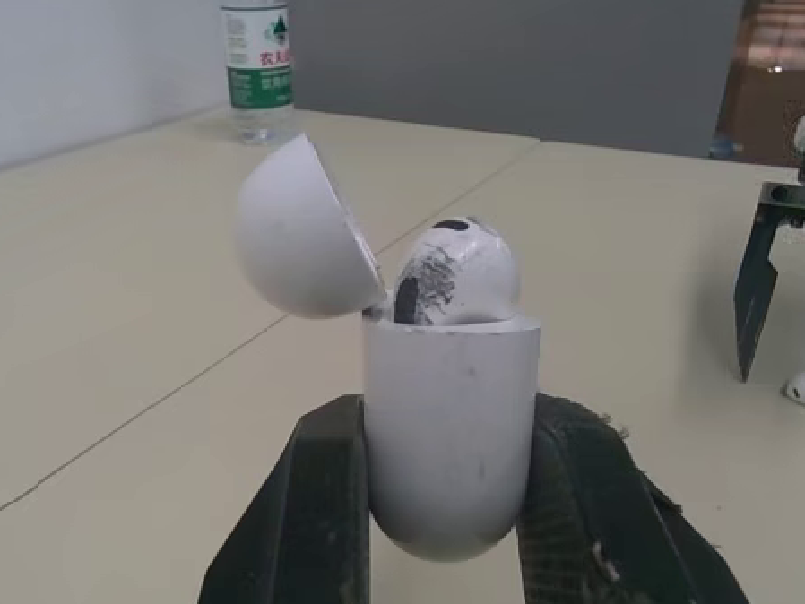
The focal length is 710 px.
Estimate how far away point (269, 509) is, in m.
0.07
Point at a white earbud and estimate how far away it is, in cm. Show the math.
Pixel: (459, 278)
Edge pixels: (402, 272), (517, 272)
Size in pixels = 517 - 402 = 115 px
Real size ≈ 1.3 cm
Depth = focal length × real size / size in pixels = 710 × 1.3 / 115 = 8.0 cm
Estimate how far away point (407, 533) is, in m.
0.08
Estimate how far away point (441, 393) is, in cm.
7.3
